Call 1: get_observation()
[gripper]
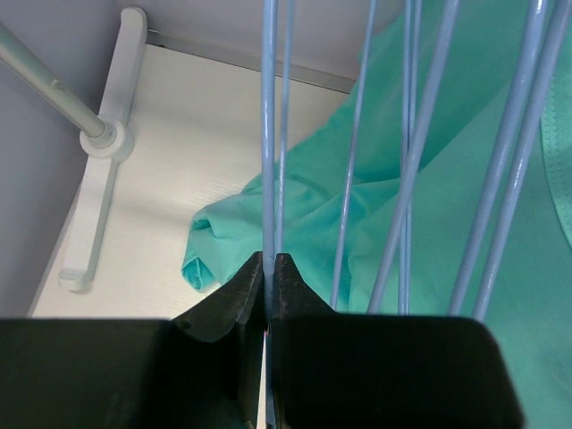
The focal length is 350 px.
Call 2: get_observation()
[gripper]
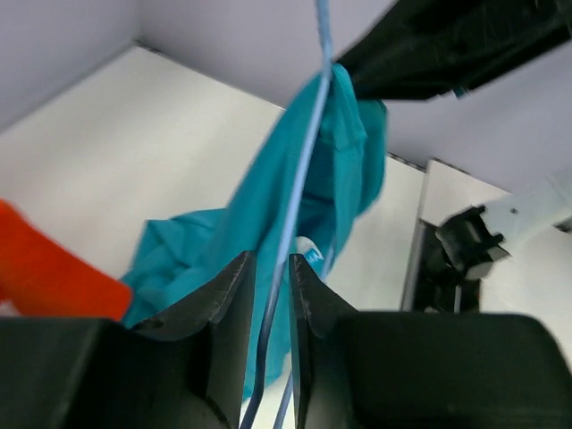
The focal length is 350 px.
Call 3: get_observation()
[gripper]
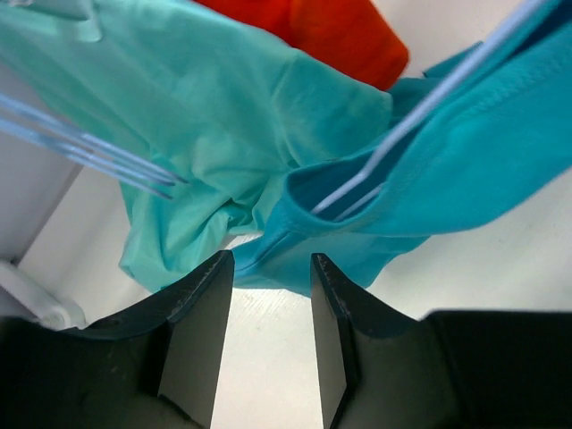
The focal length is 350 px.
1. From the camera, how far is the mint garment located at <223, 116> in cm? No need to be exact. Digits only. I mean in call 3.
32
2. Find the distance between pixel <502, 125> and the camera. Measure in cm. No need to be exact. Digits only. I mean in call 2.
66
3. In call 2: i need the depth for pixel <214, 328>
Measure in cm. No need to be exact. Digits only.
8
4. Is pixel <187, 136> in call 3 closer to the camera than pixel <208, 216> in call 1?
No.
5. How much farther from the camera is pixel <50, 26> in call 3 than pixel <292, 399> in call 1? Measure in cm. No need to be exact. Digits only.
24
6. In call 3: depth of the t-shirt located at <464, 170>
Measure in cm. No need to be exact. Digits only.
17
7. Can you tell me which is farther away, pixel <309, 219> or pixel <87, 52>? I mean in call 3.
pixel <87, 52>
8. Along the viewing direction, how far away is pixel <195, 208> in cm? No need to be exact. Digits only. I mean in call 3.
47
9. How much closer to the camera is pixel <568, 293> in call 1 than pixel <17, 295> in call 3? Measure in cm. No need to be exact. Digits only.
43
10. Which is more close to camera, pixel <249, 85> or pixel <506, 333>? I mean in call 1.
pixel <506, 333>
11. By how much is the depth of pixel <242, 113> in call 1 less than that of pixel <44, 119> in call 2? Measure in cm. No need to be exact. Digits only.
13
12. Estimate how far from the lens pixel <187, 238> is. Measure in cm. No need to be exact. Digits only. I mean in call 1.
43
